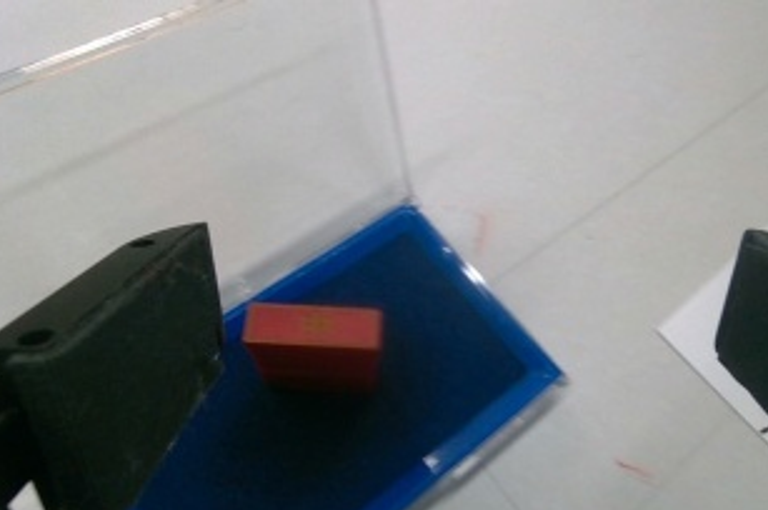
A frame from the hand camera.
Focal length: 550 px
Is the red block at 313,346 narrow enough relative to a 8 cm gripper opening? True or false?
true
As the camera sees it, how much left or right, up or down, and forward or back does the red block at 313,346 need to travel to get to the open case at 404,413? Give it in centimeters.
right by 2.3 cm / down by 2.3 cm / forward by 2.4 cm
